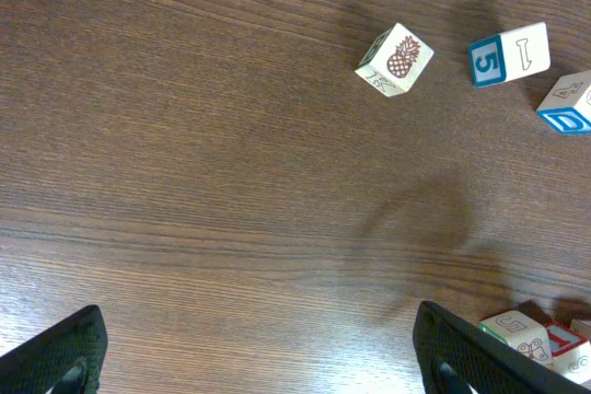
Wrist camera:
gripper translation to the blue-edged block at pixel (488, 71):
0.153 metres to the right, 0.044 metres up, 0.180 metres forward
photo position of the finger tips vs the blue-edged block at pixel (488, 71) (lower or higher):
lower
